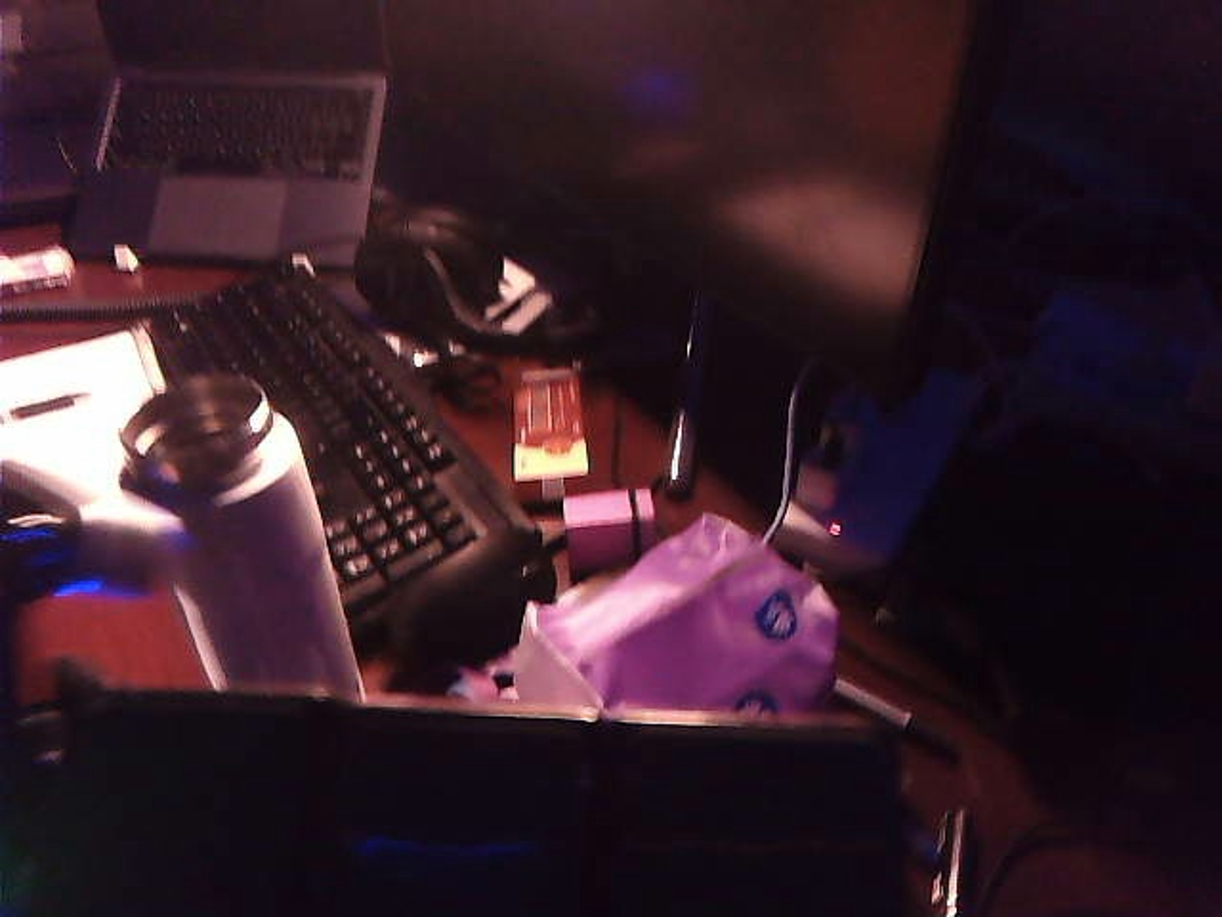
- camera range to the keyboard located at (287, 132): 91 cm
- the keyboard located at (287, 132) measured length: 28 cm
